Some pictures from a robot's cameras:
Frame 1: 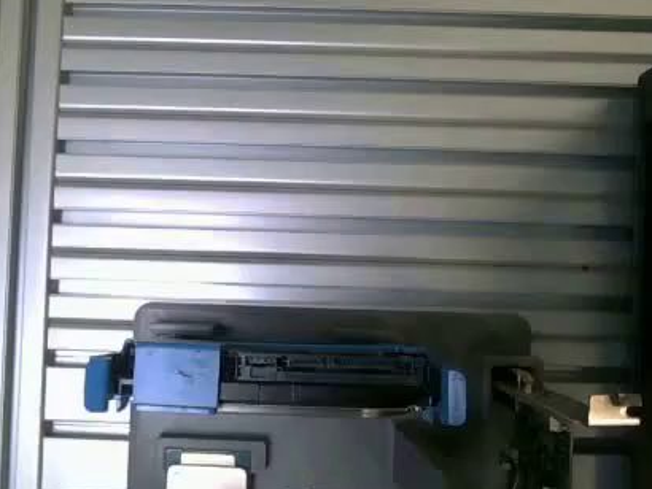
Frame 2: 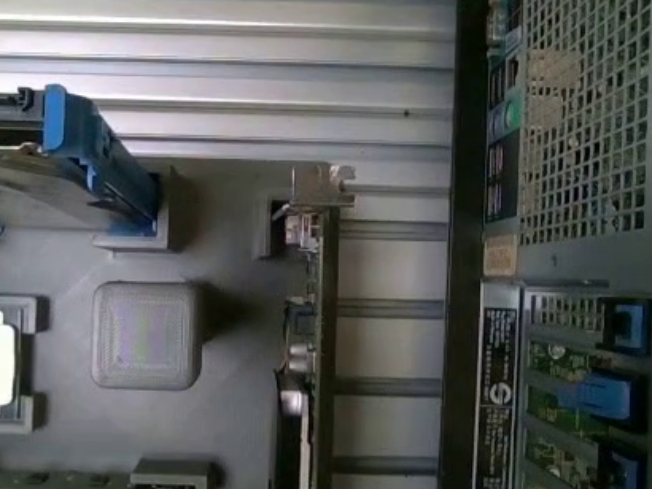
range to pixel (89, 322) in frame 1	34.2 centimeters
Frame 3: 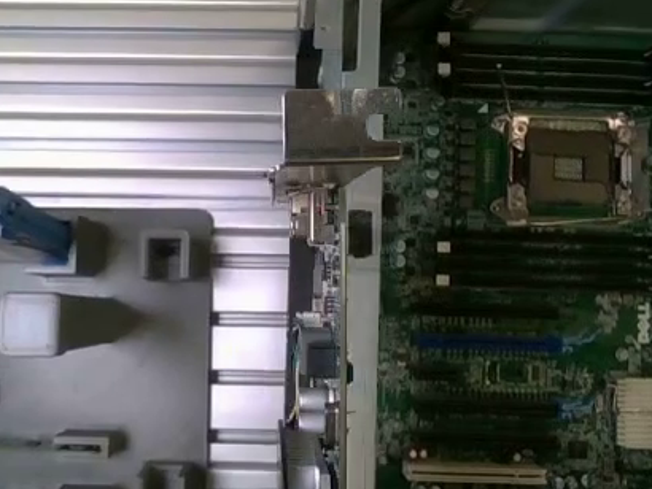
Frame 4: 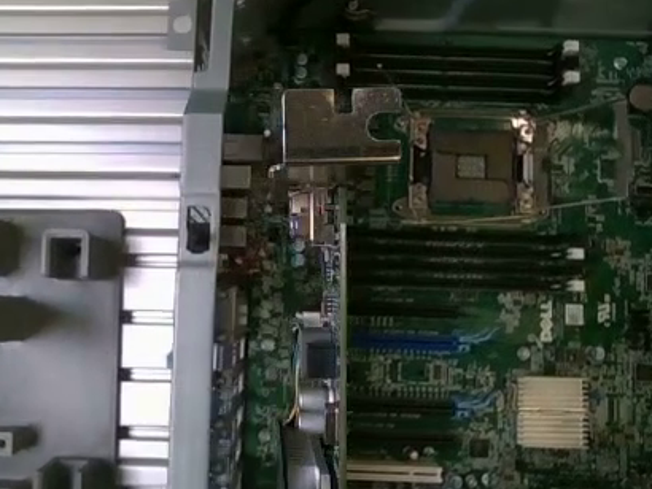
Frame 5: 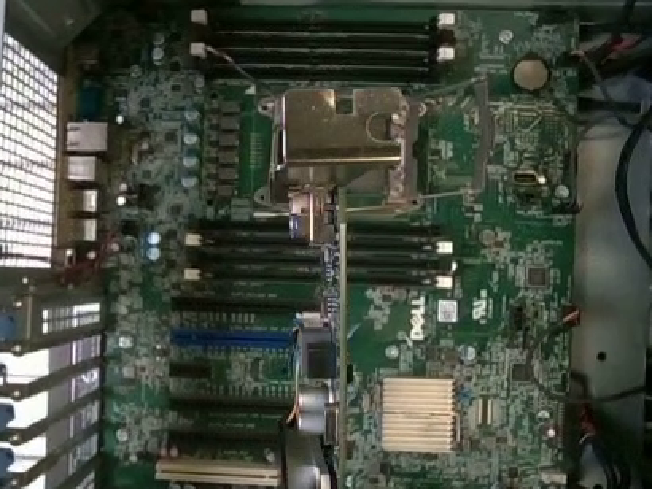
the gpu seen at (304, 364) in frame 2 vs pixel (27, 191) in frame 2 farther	The gpu seen at (304, 364) in frame 2
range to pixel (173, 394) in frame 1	18.3 centimeters
